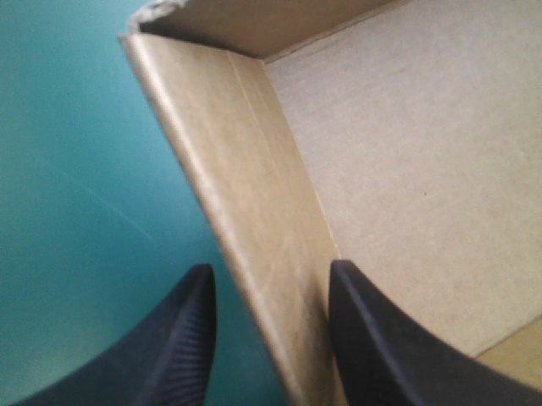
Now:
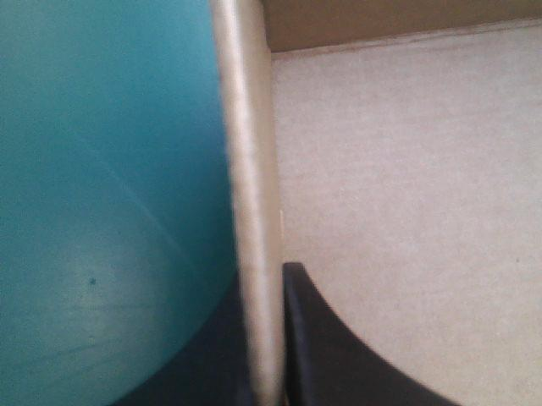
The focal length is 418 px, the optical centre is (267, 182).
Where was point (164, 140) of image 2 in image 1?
[115, 165]
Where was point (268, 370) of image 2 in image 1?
moved
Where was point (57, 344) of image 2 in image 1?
[73, 291]
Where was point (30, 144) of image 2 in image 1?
[41, 183]
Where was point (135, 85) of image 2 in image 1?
[95, 141]
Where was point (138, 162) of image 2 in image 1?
[103, 180]
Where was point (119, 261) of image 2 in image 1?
[102, 235]
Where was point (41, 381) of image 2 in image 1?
[66, 316]
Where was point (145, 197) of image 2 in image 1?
[110, 197]
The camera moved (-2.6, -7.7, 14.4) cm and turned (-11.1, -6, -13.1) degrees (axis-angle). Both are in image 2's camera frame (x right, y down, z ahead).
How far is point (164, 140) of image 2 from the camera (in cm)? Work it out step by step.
Same point in image 1: (115, 165)
Lens distortion: small
Without the rotation = (115, 165) rotated by (11.1, 6, 13.1) degrees = (175, 55)
Disparity in y = 55 − 140 = -85 px
Pixels from centre = 55 − 182 = -127 px
Depth = (focal length × move down − pixels from centre × move ahead) / disparity = (418 × (-7.7) − (-127) × 14.4) / (-85) = (-3218.6 − (-1828.8)) / (-85) = -1389.8 / (-85) = 16.4 cm
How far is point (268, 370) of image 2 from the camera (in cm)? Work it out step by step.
Same point in image 1: it moved, so can't triangulate
Estimated depth ≈ 8.2 cm
